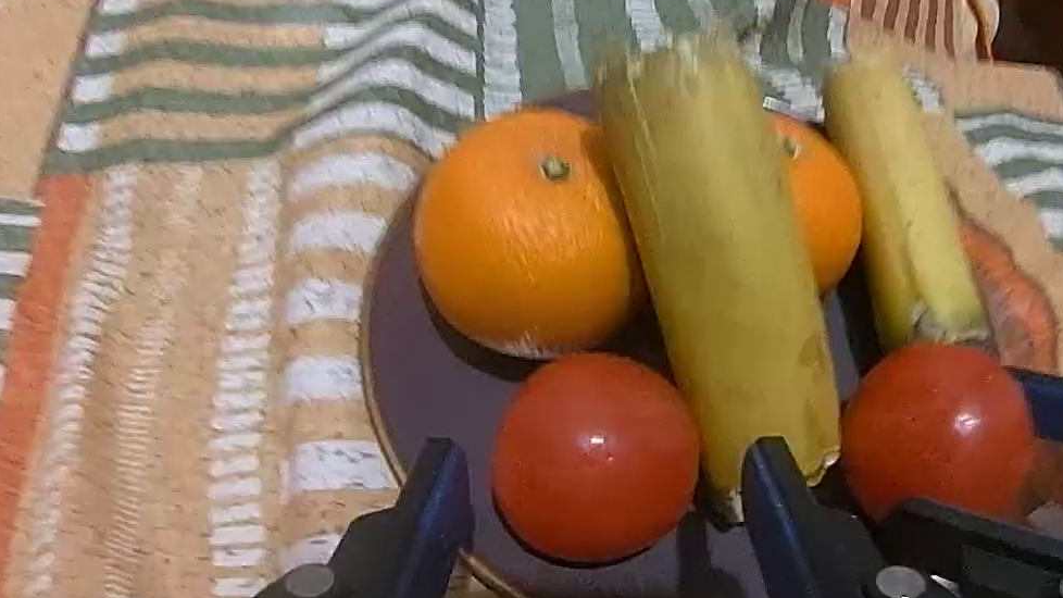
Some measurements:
[request] How wide is the red tomato-like fruit at x=597, y=438, so I know how far to open the claw?
[reply] Maybe 4.4 centimeters.
[request] Now find how far the red tomato-like fruit at x=597, y=438 is from the dark round plate at x=688, y=596.
[reply] 4.9 centimeters or so.
